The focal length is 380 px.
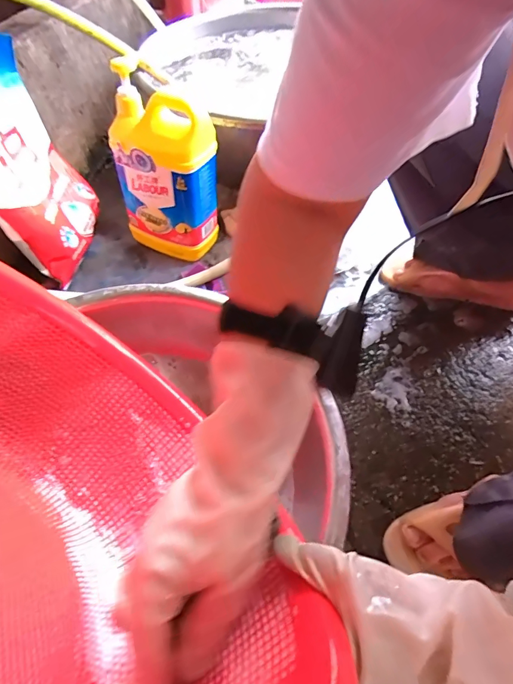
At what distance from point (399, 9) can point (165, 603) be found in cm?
32.5

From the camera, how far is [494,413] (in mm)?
509

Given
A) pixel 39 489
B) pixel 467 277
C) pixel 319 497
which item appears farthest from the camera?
pixel 467 277

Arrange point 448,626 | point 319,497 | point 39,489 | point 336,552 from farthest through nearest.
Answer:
point 319,497, point 39,489, point 336,552, point 448,626

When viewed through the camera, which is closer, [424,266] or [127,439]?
[127,439]

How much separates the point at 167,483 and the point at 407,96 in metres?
0.39

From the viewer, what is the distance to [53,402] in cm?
41.5

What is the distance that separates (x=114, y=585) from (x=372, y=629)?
9.04 inches

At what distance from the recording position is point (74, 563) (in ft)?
1.14

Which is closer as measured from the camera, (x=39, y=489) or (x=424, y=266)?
(x=39, y=489)

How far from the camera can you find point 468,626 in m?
0.22

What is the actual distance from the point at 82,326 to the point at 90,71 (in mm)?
636

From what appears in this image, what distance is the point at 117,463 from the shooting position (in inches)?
16.51

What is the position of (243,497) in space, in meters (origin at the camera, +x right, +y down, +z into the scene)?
(-0.008, 0.096, 0.248)

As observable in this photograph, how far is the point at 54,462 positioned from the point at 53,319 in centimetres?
15.1

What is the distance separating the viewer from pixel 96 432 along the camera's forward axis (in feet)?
1.40

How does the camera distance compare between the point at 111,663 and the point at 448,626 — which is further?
the point at 111,663

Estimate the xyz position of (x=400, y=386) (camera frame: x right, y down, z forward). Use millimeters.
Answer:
(193, 57, 531)

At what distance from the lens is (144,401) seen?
441 mm

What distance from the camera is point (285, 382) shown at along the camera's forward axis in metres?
0.26

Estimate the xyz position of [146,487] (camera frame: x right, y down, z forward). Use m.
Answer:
(-0.116, 0.149, 0.408)

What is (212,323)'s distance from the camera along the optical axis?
459 millimetres

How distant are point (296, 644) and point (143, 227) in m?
0.58
